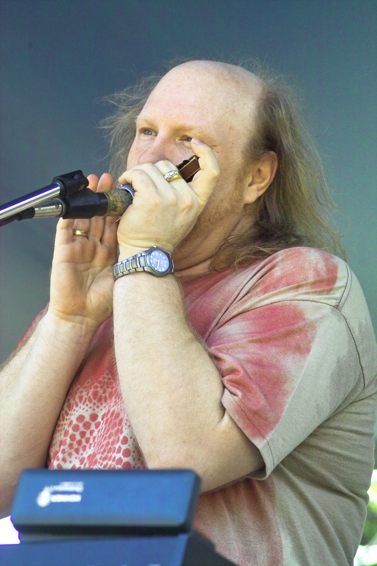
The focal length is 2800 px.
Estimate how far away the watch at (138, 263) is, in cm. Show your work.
Edge pixels: (113, 266), (172, 260)
True span: about 7.4 cm
Span in pixels = sqrt((172 - 113)^2 + (266 - 260)^2) = 59 px
Depth = focal length * true span / span in pixels = 2800 * 7.4 / 59 = 351.2 cm
